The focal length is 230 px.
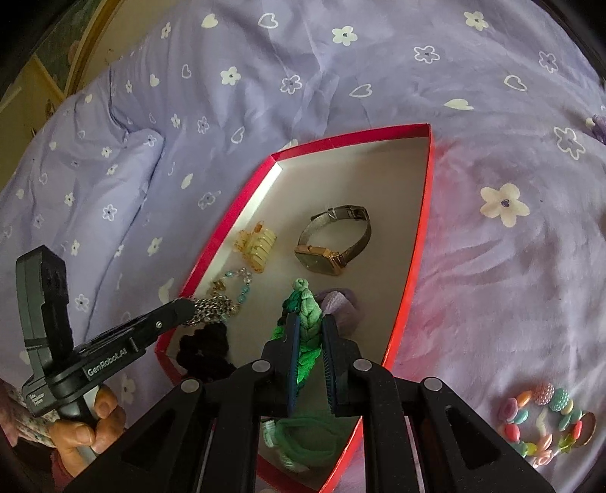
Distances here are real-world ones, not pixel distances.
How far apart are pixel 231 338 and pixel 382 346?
0.414 feet

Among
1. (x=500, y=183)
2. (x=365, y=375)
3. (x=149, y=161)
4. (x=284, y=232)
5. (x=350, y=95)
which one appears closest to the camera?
(x=365, y=375)

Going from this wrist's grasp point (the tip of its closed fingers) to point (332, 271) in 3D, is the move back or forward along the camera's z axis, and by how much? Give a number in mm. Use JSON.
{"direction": "forward", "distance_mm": 36}

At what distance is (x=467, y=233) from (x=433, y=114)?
0.518 ft

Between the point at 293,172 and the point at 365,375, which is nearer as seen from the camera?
the point at 365,375

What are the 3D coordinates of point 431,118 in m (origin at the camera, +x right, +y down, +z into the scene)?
(0.134, -0.154, 0.193)

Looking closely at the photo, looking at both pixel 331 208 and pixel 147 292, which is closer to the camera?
pixel 331 208

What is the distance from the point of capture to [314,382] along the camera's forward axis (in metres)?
0.13

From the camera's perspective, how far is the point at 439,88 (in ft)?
0.68

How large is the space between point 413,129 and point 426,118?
5.0 centimetres

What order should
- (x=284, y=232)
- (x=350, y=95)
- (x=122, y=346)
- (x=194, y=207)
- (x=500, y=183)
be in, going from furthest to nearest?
(x=194, y=207)
(x=350, y=95)
(x=284, y=232)
(x=500, y=183)
(x=122, y=346)

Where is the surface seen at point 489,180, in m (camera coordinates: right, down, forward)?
(0.147, -0.065, 0.139)

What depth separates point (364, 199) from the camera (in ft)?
0.63

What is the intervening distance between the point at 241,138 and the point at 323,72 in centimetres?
19.4

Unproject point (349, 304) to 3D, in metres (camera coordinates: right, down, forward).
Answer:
(0.025, 0.026, 0.136)

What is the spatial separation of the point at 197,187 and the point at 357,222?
1.088 ft

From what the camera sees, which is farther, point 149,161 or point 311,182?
point 149,161

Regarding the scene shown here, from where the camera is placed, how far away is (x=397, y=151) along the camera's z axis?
19.8cm

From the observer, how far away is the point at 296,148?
0.27 meters

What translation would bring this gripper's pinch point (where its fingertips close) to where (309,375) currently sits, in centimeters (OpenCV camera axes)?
(0.0, 3.5, 0.3)

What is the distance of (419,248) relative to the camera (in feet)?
0.40

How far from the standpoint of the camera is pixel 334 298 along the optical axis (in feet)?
0.44

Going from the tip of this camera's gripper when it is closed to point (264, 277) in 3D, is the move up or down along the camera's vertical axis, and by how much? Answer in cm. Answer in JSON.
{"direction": "up", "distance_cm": 2.1}

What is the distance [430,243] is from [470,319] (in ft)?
0.19

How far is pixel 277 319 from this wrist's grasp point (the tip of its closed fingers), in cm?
5.2

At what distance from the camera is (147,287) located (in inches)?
11.88

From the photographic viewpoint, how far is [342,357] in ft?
0.28
